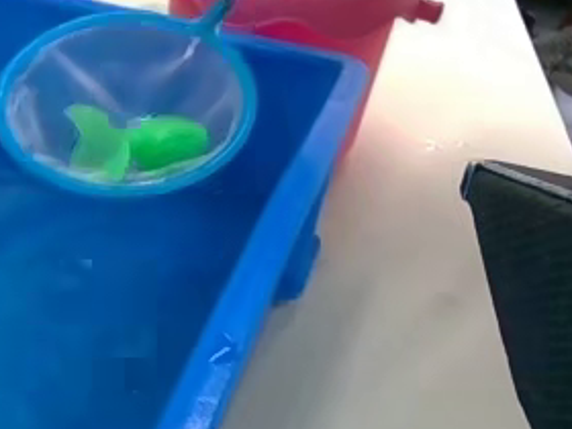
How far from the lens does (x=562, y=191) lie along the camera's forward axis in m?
0.09

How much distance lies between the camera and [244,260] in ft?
0.63

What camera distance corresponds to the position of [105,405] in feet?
0.75

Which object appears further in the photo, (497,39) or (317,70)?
(497,39)

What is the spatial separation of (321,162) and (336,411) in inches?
3.22

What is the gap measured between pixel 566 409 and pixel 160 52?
18.6 cm

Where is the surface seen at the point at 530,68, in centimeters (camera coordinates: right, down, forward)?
(14.8, -9.1, 53.2)

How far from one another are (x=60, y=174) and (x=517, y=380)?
146 mm

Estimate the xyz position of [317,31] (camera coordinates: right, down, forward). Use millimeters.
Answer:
(10, -66, 300)

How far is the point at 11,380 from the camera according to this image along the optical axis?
0.23m

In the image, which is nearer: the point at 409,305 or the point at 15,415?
the point at 15,415

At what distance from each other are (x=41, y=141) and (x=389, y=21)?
0.516ft

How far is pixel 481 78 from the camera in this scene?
51.0cm

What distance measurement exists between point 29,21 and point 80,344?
0.13 metres

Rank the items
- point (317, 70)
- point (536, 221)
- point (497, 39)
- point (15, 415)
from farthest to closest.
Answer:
1. point (497, 39)
2. point (317, 70)
3. point (15, 415)
4. point (536, 221)

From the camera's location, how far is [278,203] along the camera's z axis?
8.19 inches

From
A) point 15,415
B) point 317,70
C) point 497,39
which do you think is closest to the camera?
point 15,415

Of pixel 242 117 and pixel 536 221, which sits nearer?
pixel 536 221

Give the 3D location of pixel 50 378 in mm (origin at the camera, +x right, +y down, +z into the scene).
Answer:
(-70, 48, 231)

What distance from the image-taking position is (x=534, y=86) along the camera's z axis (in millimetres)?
507

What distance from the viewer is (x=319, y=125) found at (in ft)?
0.77

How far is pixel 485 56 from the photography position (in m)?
0.54
